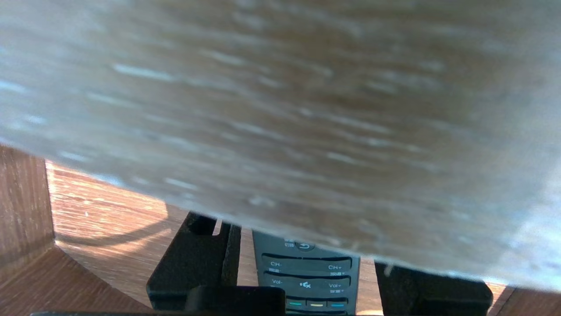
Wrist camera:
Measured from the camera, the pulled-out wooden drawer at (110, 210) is 14.8 cm away.
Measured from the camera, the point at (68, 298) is 14.8 cm away.
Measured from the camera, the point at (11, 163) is 12.2 cm away.
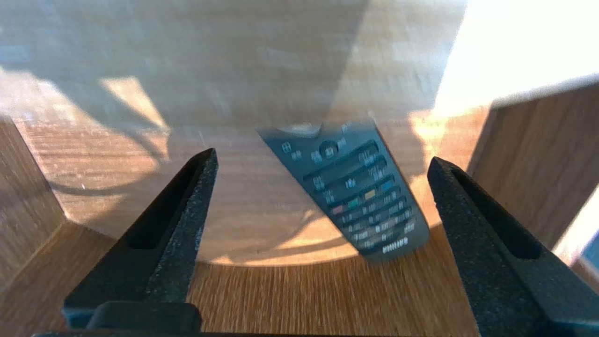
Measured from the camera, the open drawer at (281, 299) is 19.9 cm away.
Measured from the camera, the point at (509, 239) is 8.5 cm away.
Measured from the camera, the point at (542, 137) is 13.3 cm away.
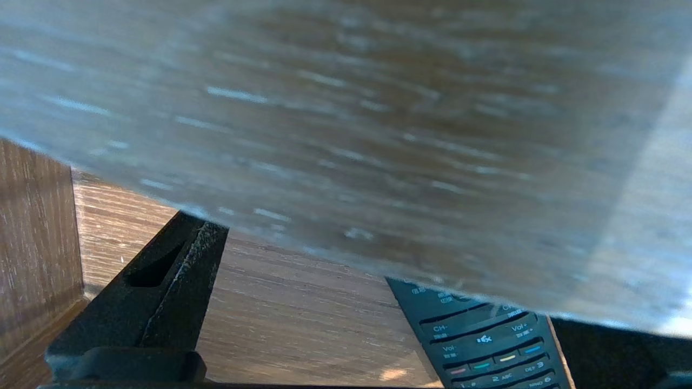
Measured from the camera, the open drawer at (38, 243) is 13.2 cm away.
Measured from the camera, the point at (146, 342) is 6.7 cm away.
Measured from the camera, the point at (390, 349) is 16.1 cm away.
